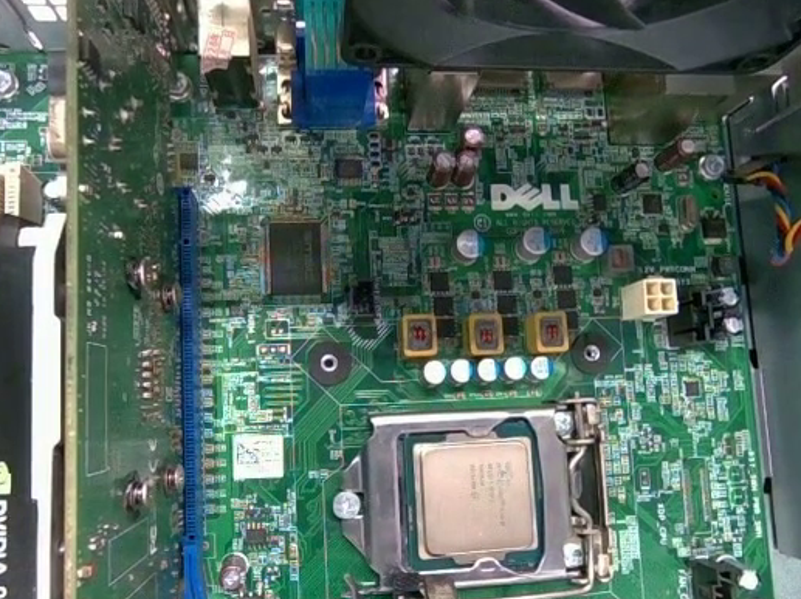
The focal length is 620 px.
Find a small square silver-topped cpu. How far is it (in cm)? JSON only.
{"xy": [477, 506], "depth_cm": 16.1}
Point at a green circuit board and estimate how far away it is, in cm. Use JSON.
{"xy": [680, 437], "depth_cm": 17.6}
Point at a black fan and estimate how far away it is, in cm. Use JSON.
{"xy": [646, 19], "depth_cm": 12.3}
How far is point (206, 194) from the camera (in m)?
0.167
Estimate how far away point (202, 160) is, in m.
0.168
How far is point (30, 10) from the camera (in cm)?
14.8
